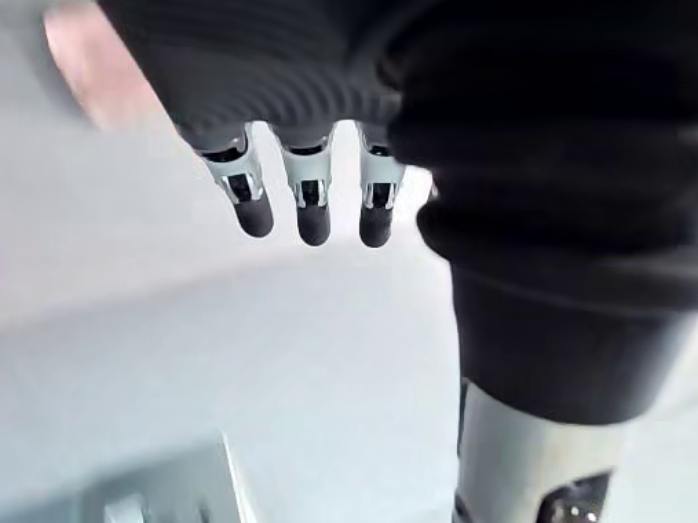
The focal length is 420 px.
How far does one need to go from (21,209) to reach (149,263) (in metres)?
0.268

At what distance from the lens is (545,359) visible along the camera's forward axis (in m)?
0.066

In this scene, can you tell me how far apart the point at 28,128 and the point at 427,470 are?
36.91 inches

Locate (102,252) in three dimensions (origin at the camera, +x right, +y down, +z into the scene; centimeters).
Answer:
(-57.1, -2.0, 95.2)

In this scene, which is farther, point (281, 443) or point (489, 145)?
point (281, 443)

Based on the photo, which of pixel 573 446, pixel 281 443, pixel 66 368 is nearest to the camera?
pixel 573 446

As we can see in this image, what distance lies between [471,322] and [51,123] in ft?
3.105

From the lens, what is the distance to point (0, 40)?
0.693 m

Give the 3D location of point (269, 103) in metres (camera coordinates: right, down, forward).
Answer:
(-0.015, -0.030, 0.083)

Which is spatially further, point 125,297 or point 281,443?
point 125,297

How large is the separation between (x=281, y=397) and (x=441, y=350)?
348 millimetres

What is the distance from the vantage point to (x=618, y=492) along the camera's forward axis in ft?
2.076

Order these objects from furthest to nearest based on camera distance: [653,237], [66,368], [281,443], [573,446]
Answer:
1. [66,368]
2. [281,443]
3. [573,446]
4. [653,237]

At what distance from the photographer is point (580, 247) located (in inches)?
2.10

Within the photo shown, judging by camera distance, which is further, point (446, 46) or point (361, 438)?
point (361, 438)

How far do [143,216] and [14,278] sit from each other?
32.4 cm

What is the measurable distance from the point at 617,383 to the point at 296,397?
0.782m

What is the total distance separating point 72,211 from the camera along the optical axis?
88.0 cm

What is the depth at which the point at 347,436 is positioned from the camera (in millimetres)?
721

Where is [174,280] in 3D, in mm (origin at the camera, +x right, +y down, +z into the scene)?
(-453, 49, 1061)

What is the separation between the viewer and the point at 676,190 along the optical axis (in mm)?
47

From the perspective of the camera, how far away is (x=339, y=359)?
86.2 centimetres

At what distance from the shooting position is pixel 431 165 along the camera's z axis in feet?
0.220
